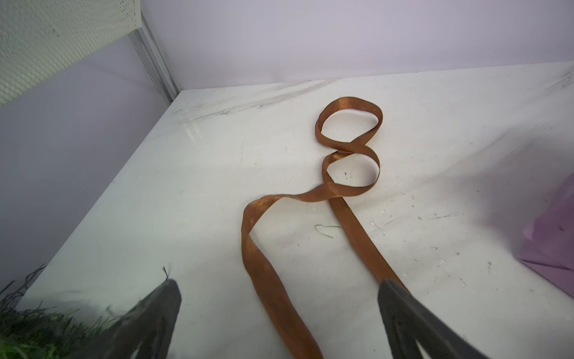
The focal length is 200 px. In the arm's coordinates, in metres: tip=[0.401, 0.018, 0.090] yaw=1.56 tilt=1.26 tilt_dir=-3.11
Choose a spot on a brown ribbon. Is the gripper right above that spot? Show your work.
Brown ribbon: pixel (264, 267)
Going straight down, the gripper lands at: (294, 325)
Error right in the image ≈ -0.023 m
Error up in the image ≈ 0.038 m
Image right, in the arm's axes = (cos(yaw), sin(yaw)) = (cos(1.56), sin(1.56)) = (0.011, 1.000)
Image up, in the arm's axes = (-sin(yaw), cos(yaw)) = (-1.000, 0.011)
Move = error right * image right + error up * image up = -0.023 * (0.011, 1.000) + 0.038 * (-1.000, 0.011) = (-0.038, -0.023) m
New position = tip + move = (0.401, 0.018) + (-0.038, -0.023) = (0.363, -0.005) m
Length of the move = sqrt((-0.038)^2 + (-0.023)^2) = 0.044 m
Lined up (within 0.02 m)? 0.044 >= 0.02, so no
